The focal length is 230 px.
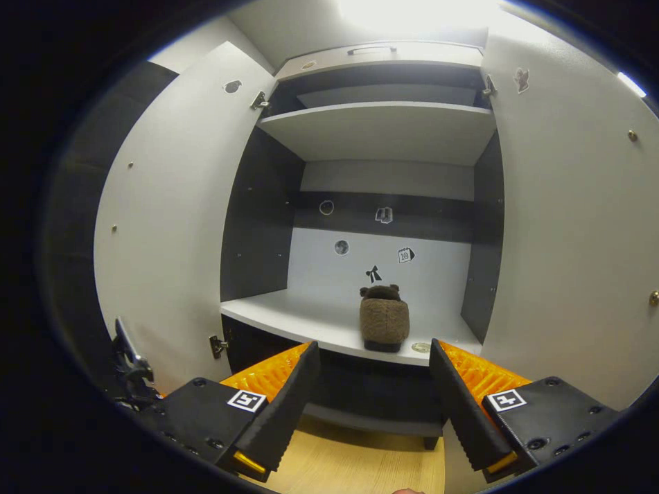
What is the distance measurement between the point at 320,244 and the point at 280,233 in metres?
0.118

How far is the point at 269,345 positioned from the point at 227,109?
2.082ft

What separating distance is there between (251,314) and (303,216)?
14.15 inches

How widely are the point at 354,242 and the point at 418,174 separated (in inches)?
10.72

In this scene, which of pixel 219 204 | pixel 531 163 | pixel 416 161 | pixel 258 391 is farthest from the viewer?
pixel 416 161

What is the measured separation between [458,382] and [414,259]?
481 millimetres

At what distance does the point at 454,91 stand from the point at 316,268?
65.2cm

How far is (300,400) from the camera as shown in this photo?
0.304 feet

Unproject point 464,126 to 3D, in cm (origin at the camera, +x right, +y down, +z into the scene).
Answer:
(24.1, -27.0, 31.0)

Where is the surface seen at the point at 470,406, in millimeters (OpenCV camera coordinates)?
(52, 74, 53)

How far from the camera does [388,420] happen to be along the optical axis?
0.929ft

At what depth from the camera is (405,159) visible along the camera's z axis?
53.0 cm

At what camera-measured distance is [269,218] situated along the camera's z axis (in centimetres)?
55.1

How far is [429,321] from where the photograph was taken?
0.433m

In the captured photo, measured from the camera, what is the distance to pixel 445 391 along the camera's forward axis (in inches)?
3.30

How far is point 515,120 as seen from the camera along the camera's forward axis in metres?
0.158

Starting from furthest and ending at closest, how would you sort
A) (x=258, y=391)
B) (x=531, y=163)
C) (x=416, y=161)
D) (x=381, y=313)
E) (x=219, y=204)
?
(x=416, y=161) → (x=219, y=204) → (x=381, y=313) → (x=531, y=163) → (x=258, y=391)

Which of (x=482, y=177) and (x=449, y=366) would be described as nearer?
(x=449, y=366)

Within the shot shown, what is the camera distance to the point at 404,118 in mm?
348

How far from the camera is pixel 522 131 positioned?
148 mm

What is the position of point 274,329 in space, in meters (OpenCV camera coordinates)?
(-0.099, 0.155, 0.349)

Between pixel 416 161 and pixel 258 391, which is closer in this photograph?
pixel 258 391
